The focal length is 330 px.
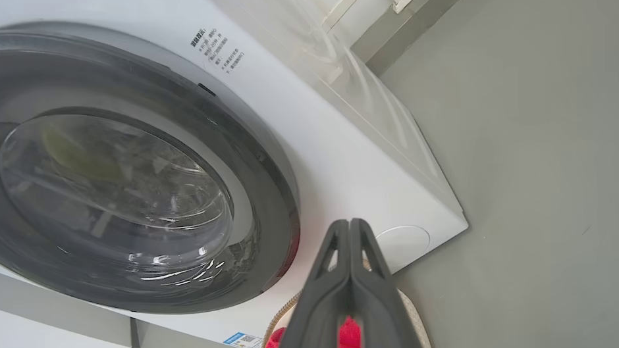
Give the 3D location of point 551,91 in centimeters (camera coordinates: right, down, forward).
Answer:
(39.7, -13.7, 48.9)

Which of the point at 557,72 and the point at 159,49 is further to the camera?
the point at 557,72

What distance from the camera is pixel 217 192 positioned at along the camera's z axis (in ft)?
1.49

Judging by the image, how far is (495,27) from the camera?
68.5cm

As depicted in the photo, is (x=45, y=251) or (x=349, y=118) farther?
(x=45, y=251)

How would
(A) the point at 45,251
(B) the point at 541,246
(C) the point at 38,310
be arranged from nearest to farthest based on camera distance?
(B) the point at 541,246 → (A) the point at 45,251 → (C) the point at 38,310

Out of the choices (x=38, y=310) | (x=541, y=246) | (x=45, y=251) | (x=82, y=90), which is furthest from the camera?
(x=38, y=310)

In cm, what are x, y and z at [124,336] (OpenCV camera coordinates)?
(-77.1, 68.0, 138.7)

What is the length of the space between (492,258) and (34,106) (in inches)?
22.46

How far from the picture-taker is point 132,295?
0.54 metres

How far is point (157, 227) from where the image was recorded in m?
0.52

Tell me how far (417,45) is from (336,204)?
0.72 meters

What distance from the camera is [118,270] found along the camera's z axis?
1.754ft

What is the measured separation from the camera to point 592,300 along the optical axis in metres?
0.31

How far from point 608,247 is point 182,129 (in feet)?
1.56

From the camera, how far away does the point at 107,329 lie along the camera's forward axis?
1375 mm

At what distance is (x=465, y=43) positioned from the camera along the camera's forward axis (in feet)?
2.44

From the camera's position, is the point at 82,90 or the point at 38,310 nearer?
the point at 82,90

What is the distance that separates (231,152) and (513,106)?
1.611 ft

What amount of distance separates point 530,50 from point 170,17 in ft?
2.02

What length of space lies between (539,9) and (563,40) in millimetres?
132

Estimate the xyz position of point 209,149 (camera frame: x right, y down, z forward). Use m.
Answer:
(-0.104, -0.026, 0.349)

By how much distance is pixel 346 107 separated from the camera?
0.38 metres
